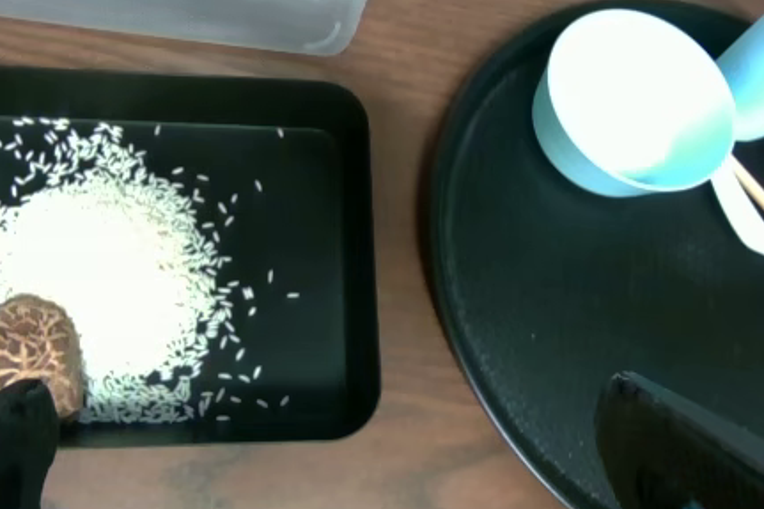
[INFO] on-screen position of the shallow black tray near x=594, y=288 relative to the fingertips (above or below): above
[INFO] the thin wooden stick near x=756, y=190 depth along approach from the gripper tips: 27 cm
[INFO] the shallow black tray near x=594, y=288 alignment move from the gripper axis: 16 cm to the right / 12 cm down
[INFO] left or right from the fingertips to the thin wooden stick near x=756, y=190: right
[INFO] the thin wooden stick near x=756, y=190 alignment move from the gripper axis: 28 cm to the right / 8 cm down
